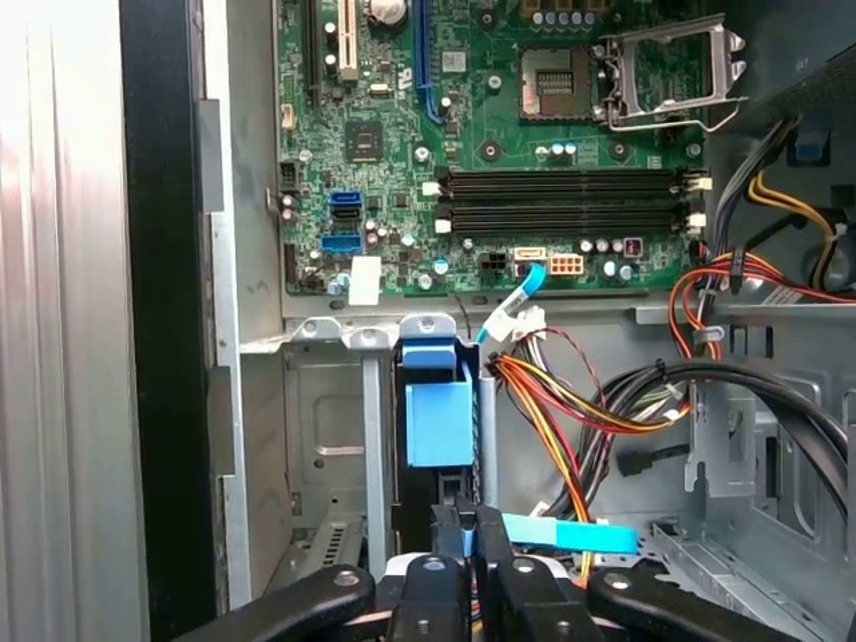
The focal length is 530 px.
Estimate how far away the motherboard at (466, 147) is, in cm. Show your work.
True size ≈ 24.1 cm
Opposite edges: (281, 147), (702, 147)
Size in pixels = 702 − 281 = 421 px
Distance from the camera = focal length × true size / size in pixels = 530 × 24.1 / 421 = 30.3 cm
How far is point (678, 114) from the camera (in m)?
0.294
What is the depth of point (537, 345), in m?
0.298
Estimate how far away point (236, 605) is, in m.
0.155
